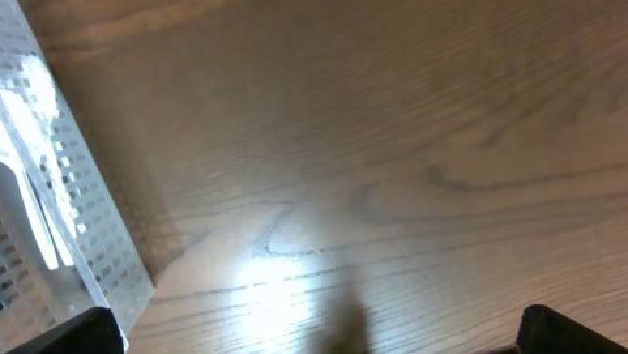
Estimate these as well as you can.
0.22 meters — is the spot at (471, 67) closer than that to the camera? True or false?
False
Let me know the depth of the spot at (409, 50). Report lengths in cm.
36.0 centimeters
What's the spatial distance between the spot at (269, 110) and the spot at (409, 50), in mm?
130 millimeters
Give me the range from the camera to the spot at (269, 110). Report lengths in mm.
375 millimeters
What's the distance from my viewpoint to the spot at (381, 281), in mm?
403 millimeters
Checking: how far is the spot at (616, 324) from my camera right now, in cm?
40.2 centimeters
